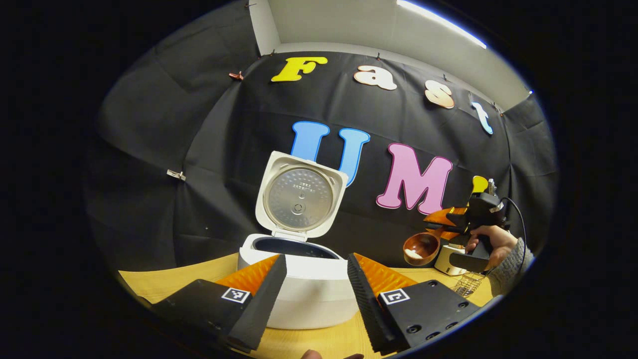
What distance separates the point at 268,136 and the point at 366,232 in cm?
65.0

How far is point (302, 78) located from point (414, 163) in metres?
0.729

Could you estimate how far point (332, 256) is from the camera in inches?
14.54

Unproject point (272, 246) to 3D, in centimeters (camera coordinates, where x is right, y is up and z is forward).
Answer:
(-11.6, -17.5, 36.2)

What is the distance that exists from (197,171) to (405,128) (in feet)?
3.175

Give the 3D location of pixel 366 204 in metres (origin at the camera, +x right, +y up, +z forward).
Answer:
(0.194, -0.091, 0.628)

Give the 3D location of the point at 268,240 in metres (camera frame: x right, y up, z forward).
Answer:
(-0.123, -0.155, 0.355)

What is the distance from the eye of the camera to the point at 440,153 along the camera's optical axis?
572mm

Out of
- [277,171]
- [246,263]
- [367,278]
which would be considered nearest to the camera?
[367,278]

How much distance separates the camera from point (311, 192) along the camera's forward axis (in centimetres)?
44.2

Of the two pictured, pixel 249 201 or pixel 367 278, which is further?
pixel 249 201

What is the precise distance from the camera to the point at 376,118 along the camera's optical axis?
0.616 metres

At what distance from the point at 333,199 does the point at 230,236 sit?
560 mm

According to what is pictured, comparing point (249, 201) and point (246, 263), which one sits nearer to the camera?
point (246, 263)

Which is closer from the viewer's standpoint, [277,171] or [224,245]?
[277,171]

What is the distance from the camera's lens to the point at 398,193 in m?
0.607

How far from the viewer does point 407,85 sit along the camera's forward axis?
1.934ft

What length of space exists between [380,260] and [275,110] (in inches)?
36.99

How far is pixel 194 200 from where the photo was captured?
551 mm

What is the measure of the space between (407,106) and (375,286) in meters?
0.814

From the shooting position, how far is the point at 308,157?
25.37 inches

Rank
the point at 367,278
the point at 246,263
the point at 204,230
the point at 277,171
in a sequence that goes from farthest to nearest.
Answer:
the point at 204,230 → the point at 277,171 → the point at 246,263 → the point at 367,278

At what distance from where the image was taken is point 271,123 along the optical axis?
67.1 cm
